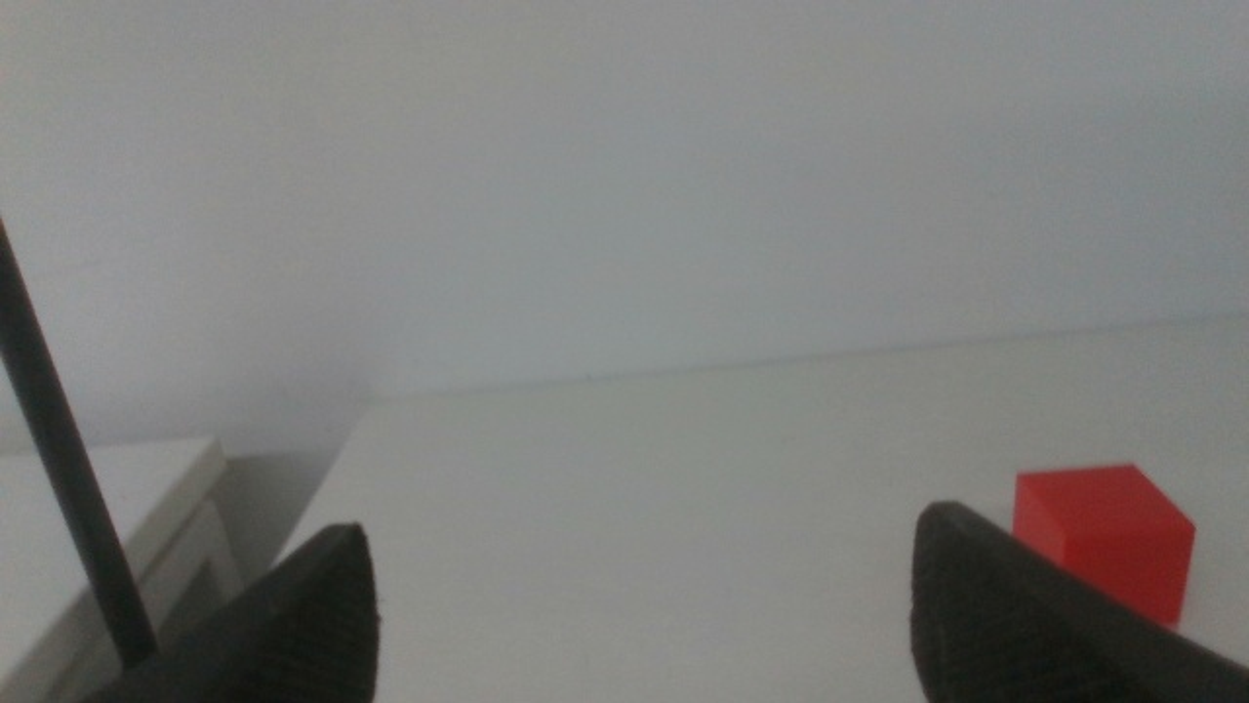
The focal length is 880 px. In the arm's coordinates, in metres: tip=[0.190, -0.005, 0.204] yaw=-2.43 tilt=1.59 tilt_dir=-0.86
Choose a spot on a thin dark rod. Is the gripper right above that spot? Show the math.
Thin dark rod: pixel (67, 459)
Going straight down, the gripper lands: below the image
Offset right in the image ≈ -0.294 m
Offset up in the image ≈ 0.294 m
Image right, in the arm's axes = (cos(yaw), sin(yaw)) = (cos(-2.43), sin(-2.43)) = (-0.757, -0.653)
Image up, in the arm's axes = (-sin(yaw), cos(yaw)) = (0.653, -0.757)
Move = offset right × image right + offset up × image up = -0.294 × (-0.757, -0.653) + 0.294 × (0.653, -0.757) = (0.415, -0.031) m
Target = tip + move = (0.190, -0.005) + (0.415, -0.031) = (0.605, -0.036) m
Length of the move = √(0.415² + (-0.031)²) = 0.416 m
Lined up (within 0.02 m)? 0.416 ≥ 0.02, so no
